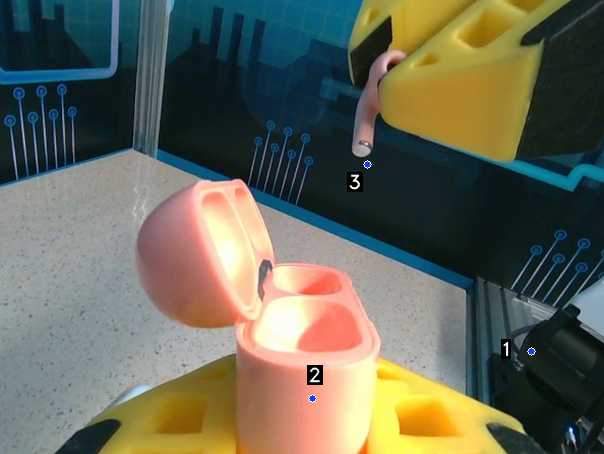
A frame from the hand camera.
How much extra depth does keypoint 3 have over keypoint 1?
Approx. 33.6 centimetres.
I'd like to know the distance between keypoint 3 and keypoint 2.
Approx. 69.4 centimetres.
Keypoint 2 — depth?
Approx. 4.9 centimetres.
